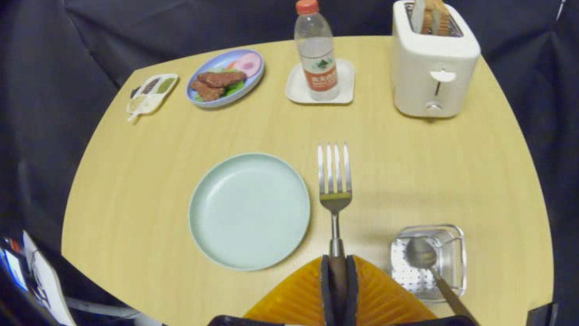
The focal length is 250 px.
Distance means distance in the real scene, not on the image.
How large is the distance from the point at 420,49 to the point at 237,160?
13.47 inches

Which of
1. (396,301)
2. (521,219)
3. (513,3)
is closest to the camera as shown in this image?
(396,301)

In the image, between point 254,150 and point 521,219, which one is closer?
point 521,219

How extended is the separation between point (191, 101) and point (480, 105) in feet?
2.116

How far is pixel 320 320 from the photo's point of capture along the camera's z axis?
0.254ft

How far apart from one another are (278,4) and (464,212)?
0.734m

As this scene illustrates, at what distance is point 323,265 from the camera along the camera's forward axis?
12.6 centimetres

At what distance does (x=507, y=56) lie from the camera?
518 mm

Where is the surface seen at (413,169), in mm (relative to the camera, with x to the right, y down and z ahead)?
(189, 14, 357)

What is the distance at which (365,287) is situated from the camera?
0.101m

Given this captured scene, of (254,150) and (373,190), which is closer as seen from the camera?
(373,190)

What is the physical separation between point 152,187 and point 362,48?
597 mm

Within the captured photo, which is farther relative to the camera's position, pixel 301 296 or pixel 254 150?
pixel 254 150

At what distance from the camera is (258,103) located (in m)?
0.517

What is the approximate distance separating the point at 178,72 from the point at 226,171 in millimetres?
474

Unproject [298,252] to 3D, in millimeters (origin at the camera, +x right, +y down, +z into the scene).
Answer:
(7, 146, 344)

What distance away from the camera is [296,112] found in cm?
47.9

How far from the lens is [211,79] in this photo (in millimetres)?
546

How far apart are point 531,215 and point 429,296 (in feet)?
0.724

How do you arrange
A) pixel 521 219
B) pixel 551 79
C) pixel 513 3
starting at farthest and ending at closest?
1. pixel 551 79
2. pixel 513 3
3. pixel 521 219

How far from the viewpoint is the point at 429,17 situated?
27.8cm

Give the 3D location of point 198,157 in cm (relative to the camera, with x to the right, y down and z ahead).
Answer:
(-18.1, -0.9, 48.0)

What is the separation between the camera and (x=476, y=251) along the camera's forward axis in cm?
26.2
